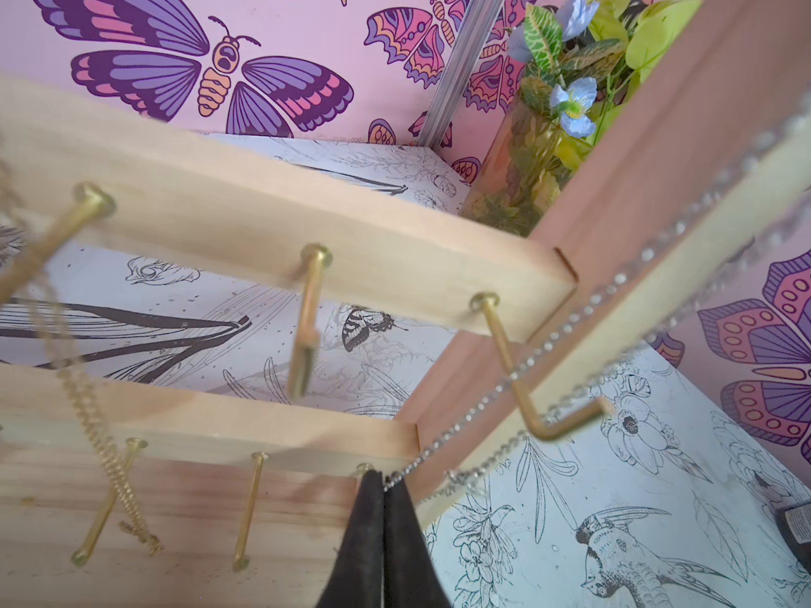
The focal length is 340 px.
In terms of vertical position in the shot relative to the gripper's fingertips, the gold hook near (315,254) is further up.
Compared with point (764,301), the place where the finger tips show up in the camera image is lower.
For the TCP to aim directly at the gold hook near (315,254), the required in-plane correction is 0.5 inches to the left and 2.6 inches up.
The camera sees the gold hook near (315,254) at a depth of 2.6 inches.
